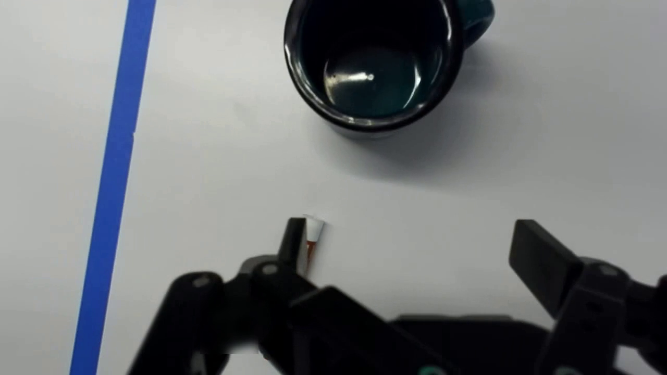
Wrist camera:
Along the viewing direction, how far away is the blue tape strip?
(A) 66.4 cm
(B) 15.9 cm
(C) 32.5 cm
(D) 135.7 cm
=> (C)
